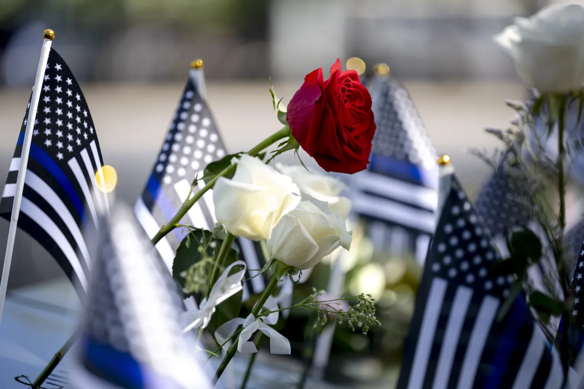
<question>For a two-finger grasp, how wide is the white ribbon bow at <253, 327>?
Options: 1.7 inches | 3.4 inches</question>
<answer>1.7 inches</answer>
<question>Does the red rose at <334, 120> stretch wider than 4 inches?
Options: Yes | No</question>
<answer>No</answer>
<question>Find the depth of the white ribbon bow at <253, 327>.
Options: 20.9 inches | 36.8 inches</question>
<answer>20.9 inches</answer>
<question>Pick the farther one: the green rose stem at <560, 236> or the baby's breath sprig at <340, 312>.
Options: the baby's breath sprig | the green rose stem</question>
<answer>the green rose stem</answer>
